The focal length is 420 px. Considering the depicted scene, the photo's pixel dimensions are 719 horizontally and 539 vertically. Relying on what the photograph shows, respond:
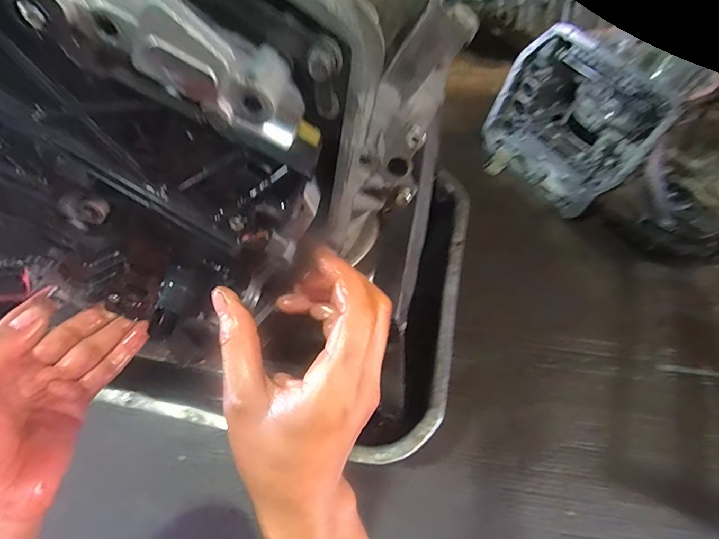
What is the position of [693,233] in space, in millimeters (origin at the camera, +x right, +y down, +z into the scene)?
(601, -65, 755)

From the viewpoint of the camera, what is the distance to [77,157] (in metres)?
0.174

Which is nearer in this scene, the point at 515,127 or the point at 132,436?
the point at 132,436

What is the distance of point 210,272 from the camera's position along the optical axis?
0.259 m

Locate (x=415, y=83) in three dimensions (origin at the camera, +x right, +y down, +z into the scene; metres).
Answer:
(0.038, -0.126, 0.285)

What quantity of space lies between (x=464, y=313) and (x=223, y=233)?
0.623m

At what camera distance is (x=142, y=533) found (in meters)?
0.602

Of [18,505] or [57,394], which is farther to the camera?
[57,394]

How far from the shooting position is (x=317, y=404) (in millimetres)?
206

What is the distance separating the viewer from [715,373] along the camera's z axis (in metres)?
0.688

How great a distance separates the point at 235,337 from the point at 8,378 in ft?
0.537

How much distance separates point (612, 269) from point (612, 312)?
0.088 m

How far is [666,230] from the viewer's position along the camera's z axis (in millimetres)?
736

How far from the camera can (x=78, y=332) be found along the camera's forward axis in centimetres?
30.3

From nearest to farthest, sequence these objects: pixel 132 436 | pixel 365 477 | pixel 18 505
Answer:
pixel 18 505
pixel 365 477
pixel 132 436

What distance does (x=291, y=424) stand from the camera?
0.208 metres

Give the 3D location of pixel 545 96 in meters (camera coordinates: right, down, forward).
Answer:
(0.403, -0.377, 0.913)

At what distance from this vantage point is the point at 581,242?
82.7 cm

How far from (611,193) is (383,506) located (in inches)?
26.88

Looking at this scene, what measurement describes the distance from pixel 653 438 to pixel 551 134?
1.984 ft

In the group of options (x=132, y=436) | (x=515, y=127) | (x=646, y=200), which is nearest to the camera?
(x=132, y=436)

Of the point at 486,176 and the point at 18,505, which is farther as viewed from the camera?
the point at 486,176

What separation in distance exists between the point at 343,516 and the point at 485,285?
0.618 meters
